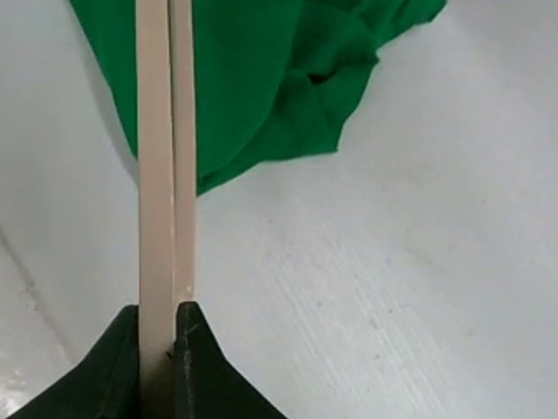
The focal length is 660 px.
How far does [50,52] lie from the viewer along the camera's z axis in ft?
1.40

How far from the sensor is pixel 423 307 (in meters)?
0.44

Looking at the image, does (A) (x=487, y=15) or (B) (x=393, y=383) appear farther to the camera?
(A) (x=487, y=15)

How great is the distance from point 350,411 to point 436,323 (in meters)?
0.08

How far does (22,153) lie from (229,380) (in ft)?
1.18

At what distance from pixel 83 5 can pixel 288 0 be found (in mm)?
138

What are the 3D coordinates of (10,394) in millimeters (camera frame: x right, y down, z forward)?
(-166, 115, 383)

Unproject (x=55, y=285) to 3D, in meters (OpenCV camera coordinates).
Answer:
(-0.142, 0.048, 0.401)

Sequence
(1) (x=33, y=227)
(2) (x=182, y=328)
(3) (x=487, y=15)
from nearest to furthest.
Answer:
(2) (x=182, y=328) < (1) (x=33, y=227) < (3) (x=487, y=15)

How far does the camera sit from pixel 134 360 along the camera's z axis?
105 mm

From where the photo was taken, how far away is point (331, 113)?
42.8 cm

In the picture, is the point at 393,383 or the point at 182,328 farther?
the point at 393,383

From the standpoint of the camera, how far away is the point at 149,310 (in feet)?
0.41

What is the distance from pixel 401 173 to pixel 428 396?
0.15 metres

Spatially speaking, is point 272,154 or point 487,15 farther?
point 487,15

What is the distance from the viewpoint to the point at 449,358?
437 millimetres

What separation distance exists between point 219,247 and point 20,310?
5.22 inches

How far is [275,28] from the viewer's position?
1.267 feet

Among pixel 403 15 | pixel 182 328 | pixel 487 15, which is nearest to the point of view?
pixel 182 328

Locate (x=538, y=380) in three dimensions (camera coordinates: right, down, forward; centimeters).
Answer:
(16.7, 11.1, 44.5)

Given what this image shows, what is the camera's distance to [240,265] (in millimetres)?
424

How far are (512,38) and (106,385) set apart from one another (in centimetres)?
45.7

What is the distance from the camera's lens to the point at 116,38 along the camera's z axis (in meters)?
0.41
